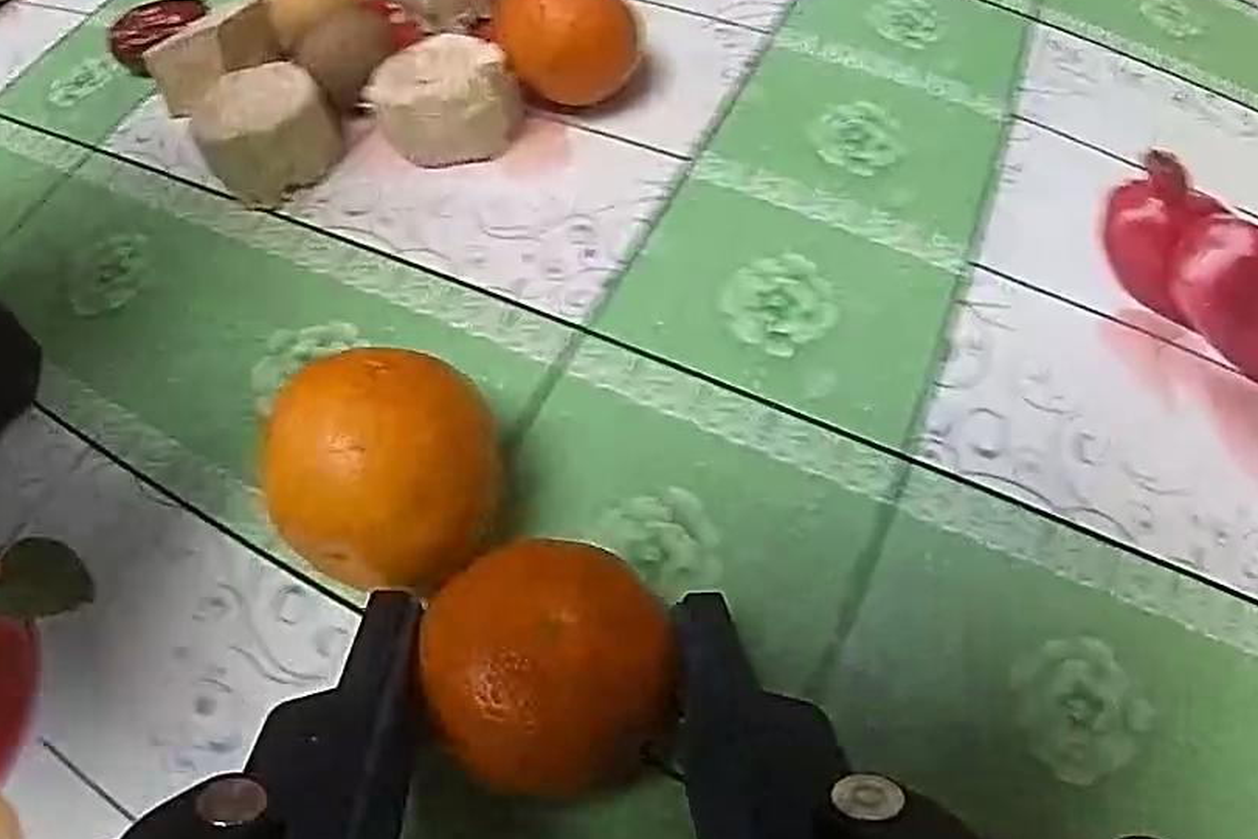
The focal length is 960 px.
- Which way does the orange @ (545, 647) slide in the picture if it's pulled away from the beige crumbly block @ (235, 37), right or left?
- Right
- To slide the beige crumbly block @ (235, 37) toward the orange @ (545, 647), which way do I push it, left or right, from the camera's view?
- Right
